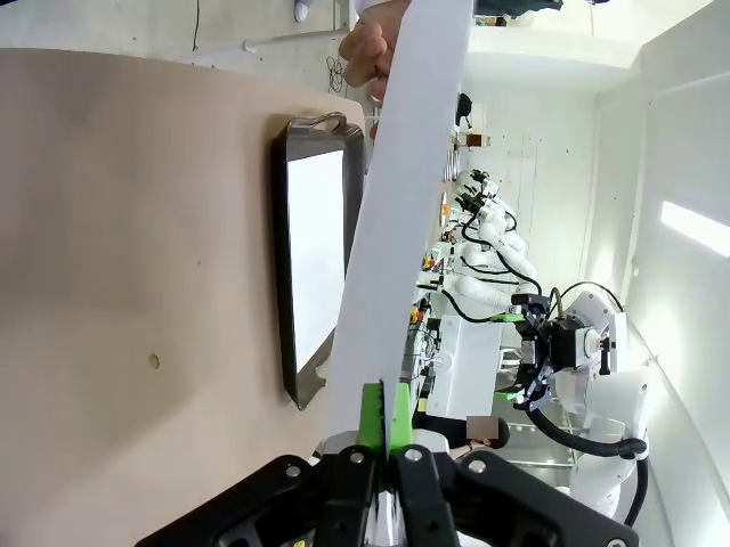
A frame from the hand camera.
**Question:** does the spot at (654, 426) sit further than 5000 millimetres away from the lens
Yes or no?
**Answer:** No.

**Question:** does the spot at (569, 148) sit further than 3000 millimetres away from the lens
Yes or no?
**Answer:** Yes.

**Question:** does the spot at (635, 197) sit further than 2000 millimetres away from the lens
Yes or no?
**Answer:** Yes.

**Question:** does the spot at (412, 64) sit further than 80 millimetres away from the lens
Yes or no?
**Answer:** Yes.

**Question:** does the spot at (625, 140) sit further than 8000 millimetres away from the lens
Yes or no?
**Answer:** No.

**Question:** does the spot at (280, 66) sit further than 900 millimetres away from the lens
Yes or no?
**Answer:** Yes.

